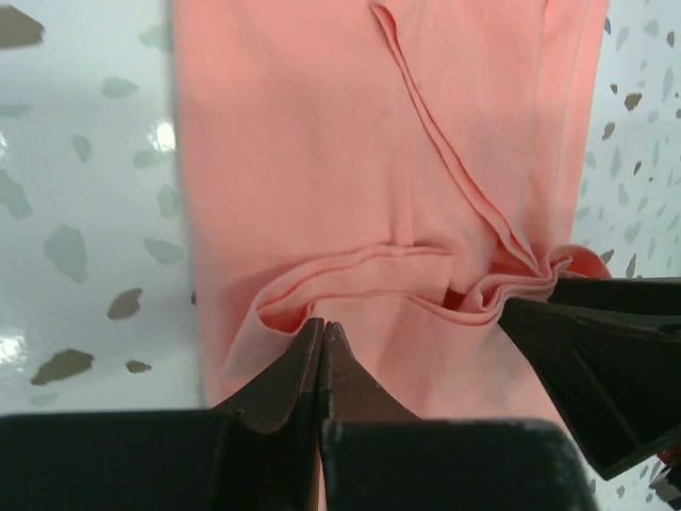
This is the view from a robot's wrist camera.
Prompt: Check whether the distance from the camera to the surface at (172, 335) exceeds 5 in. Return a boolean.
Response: true

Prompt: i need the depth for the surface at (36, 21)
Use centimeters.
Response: Around 12.1 cm.

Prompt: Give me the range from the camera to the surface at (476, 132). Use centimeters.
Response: The camera is 19.5 cm from the surface at (476, 132).

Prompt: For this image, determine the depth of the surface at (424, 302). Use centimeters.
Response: The surface at (424, 302) sits about 18.9 cm away.

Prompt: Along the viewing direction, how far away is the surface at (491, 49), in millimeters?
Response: 193 mm or so.

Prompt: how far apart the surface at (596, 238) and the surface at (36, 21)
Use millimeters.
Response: Just about 317 mm.

